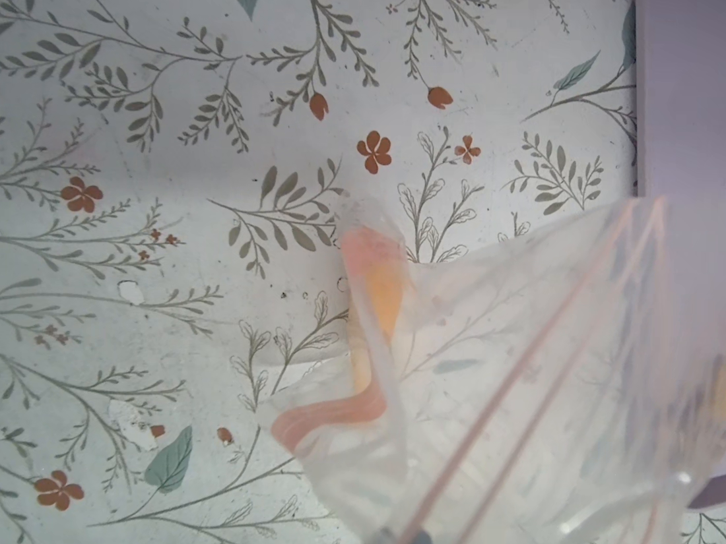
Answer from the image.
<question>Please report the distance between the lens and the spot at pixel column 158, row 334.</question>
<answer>21.1 centimetres</answer>
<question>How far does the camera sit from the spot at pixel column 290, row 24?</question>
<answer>20.4 centimetres</answer>
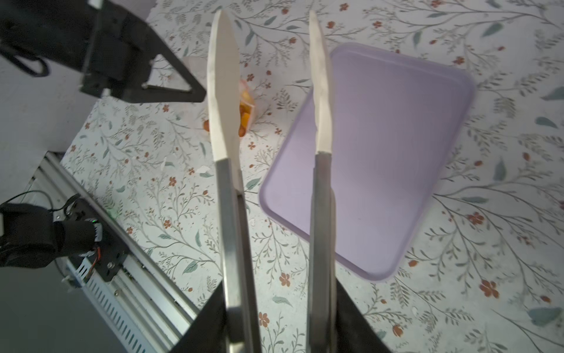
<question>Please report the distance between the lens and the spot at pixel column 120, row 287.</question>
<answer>37.7 centimetres</answer>
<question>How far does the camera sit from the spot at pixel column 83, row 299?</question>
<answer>39.8 centimetres</answer>
